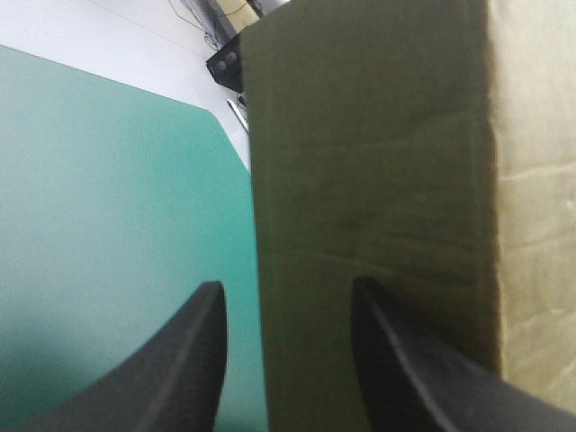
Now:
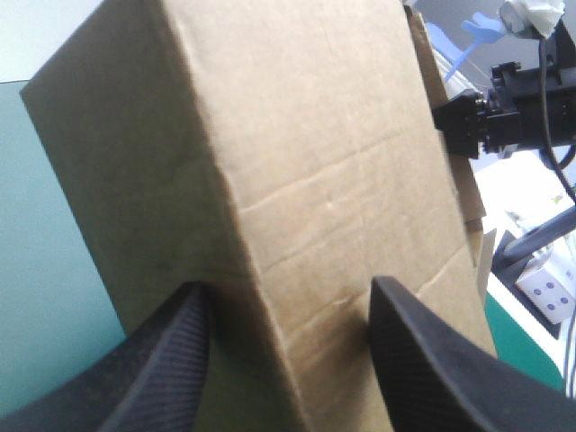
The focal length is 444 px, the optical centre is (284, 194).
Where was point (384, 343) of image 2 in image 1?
on the gripper
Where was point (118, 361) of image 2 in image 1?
on the gripper
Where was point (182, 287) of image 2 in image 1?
on the gripper
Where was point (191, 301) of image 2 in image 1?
on the gripper
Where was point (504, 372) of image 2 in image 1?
on the gripper
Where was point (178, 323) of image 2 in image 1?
on the gripper
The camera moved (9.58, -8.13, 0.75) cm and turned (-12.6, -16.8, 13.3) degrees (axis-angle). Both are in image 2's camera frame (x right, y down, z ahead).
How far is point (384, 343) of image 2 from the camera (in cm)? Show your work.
Match in image 1: it moves with the camera, so can't triangulate
Depth by eye ≈ 10.5 cm
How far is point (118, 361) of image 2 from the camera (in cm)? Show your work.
Match in image 1: it moves with the camera, so can't triangulate
Depth by eye ≈ 8.0 cm
